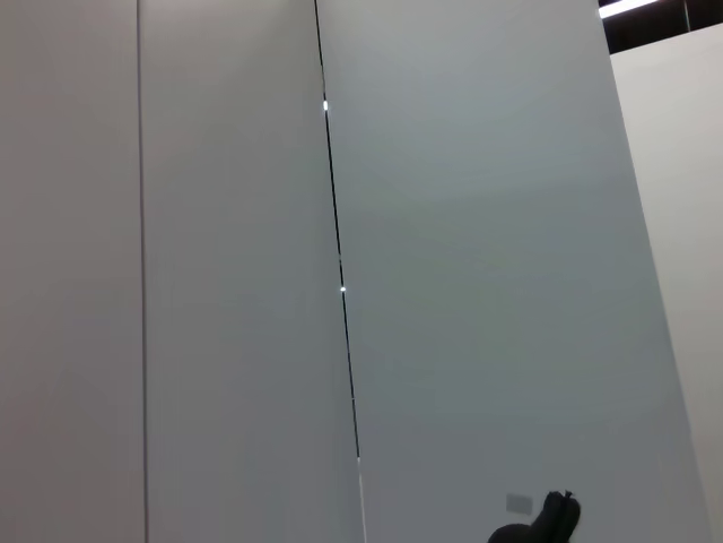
What distance separates the spot at 523,32 from the camera in cm? Tell me briefly.
Answer:
Measured from the camera, the spot at 523,32 is 96.9 centimeters away.
Quick one: depth of the spot at 171,496 in cm? Tell me briefly.
Answer:
Seen from the camera, the spot at 171,496 lies at a depth of 58.6 centimeters.
Check whether the spot at 424,303 lies at a greater depth than the spot at 680,230. Answer yes or no.
Answer:
No
Is the camera closer to the spot at 240,472 than to the spot at 19,505? Answer yes or no.
Answer:
No
